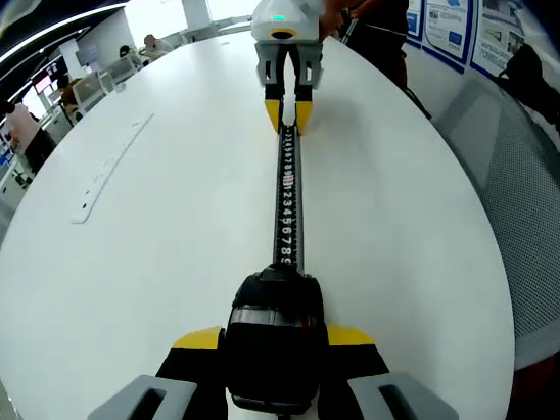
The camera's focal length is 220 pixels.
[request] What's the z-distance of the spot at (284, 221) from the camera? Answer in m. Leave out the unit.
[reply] 0.201
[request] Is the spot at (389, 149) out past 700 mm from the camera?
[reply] nope
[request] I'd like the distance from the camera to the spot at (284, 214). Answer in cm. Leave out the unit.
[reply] 20.6
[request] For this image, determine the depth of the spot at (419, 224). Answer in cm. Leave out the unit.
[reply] 19.4
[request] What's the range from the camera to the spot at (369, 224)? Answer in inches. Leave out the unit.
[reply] 7.8
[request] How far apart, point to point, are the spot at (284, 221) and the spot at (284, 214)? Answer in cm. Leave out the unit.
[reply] 0.8
